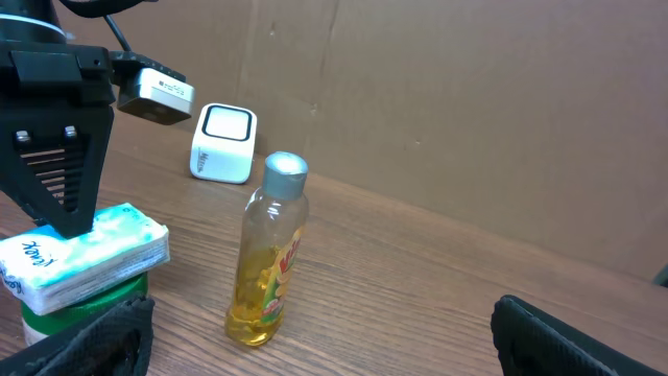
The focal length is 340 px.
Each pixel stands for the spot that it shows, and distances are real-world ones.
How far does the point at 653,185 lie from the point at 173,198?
731mm

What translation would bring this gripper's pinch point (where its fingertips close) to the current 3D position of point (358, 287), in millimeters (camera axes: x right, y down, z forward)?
(32, 81, 294)

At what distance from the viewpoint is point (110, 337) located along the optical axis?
0.076 meters

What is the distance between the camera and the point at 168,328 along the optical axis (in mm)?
282

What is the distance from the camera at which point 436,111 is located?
565 mm

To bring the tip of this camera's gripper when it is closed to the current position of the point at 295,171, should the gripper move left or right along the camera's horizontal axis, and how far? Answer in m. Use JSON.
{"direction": "left", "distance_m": 0.024}

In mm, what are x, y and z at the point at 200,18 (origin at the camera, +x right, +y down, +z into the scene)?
(-231, -299, 597)

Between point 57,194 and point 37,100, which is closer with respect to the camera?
point 37,100

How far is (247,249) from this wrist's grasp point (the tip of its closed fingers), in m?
0.170

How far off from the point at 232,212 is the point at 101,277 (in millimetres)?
261

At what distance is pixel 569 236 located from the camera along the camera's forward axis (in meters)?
0.593

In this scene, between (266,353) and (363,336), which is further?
(363,336)

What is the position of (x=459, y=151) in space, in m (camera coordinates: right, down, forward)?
(0.222, -0.059, 0.581)

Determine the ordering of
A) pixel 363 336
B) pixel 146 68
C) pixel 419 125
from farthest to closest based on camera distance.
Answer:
pixel 419 125 > pixel 363 336 > pixel 146 68

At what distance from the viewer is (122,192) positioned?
17.13 inches

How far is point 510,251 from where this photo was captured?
56.8cm

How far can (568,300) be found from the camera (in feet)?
1.568

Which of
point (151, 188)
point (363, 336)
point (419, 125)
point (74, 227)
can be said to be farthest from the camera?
point (419, 125)

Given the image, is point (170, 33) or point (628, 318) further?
point (170, 33)

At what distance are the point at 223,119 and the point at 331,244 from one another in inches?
10.65

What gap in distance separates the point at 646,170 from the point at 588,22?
0.253 m

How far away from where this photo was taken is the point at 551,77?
0.511m

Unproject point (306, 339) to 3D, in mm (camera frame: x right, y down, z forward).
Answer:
(-22, 139, 307)

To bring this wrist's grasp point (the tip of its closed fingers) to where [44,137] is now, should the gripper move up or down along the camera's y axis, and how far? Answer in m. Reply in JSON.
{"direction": "up", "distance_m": 0.062}

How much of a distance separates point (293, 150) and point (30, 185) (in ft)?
1.580

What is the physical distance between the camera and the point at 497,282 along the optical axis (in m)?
0.472

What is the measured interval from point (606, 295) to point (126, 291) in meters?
0.643
